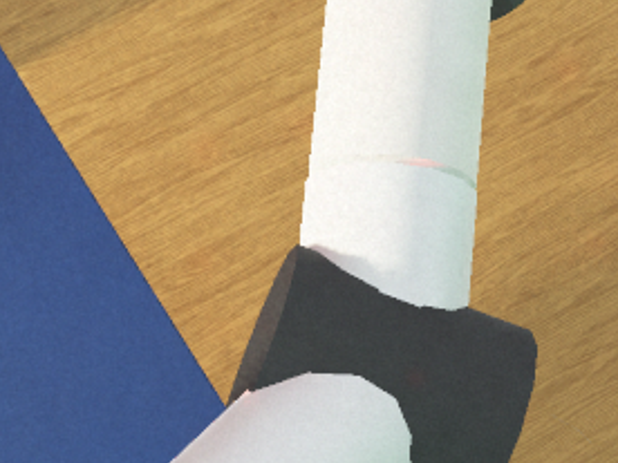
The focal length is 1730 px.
Checking: how far is point (x=92, y=95) from my camera right now, in millimeters? Leave out the unit.

1710

Would you say point (x=390, y=34) or point (x=128, y=124) is farther from the camera?

point (x=128, y=124)

Camera-to-point (x=480, y=271) range, in millimeters? Leave out the unit.

1738

Find the depth of point (x=397, y=356). Give it in millimeters. Leave out the unit.

539

